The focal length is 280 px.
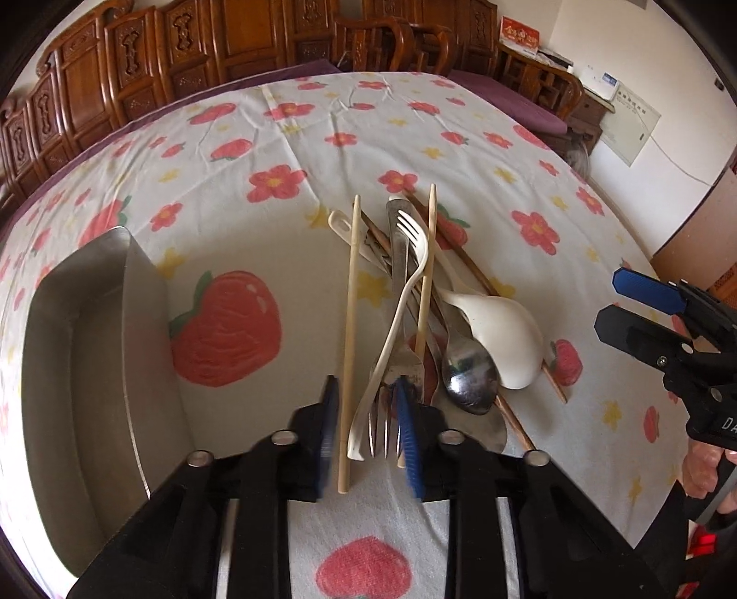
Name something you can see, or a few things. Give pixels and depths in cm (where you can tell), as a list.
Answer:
- white ladle spoon [502, 341]: 14.3 cm
- cream plastic fork [406, 295]: 15.3 cm
- metal fork [405, 368]
- metal spoon [470, 373]: 14.2 cm
- grey metal tray [78, 369]

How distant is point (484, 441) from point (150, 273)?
0.227 meters

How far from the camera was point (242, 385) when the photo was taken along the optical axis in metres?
0.143

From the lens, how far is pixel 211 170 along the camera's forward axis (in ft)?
0.756

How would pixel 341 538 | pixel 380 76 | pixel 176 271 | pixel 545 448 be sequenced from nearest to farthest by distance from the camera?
pixel 341 538 < pixel 545 448 < pixel 176 271 < pixel 380 76

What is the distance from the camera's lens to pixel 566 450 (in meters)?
0.136

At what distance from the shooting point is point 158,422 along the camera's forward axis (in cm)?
9.8

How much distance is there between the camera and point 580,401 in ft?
0.498

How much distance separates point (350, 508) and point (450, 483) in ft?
0.269

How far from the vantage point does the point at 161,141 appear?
0.269 meters

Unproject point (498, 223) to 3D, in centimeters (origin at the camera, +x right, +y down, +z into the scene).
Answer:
(11.4, -7.9, 22.1)

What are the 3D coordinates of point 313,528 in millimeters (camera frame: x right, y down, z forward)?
(-27, 109, 112)

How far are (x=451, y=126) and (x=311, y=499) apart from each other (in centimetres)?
40.6

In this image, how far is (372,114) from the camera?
0.995 ft

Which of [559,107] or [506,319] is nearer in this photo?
[506,319]

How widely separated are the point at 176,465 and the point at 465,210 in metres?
0.266

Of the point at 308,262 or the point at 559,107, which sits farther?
the point at 559,107

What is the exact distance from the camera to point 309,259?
185 mm
